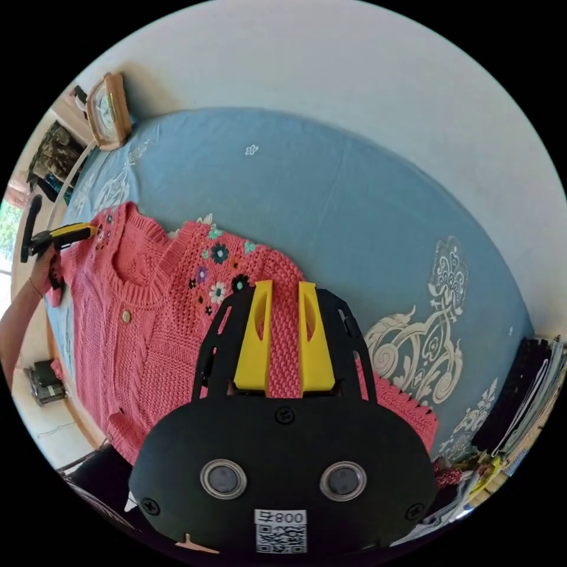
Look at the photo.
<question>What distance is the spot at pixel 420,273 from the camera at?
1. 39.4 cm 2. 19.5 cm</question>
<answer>2</answer>
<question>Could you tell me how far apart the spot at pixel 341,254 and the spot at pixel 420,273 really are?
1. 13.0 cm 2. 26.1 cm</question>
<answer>1</answer>
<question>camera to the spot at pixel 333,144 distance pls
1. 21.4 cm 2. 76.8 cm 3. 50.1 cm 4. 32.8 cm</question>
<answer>1</answer>
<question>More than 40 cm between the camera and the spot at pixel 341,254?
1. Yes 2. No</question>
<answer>2</answer>
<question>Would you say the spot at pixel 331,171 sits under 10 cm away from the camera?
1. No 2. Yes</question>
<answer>1</answer>
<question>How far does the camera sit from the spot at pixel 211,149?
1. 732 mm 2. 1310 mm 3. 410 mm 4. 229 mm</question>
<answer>4</answer>
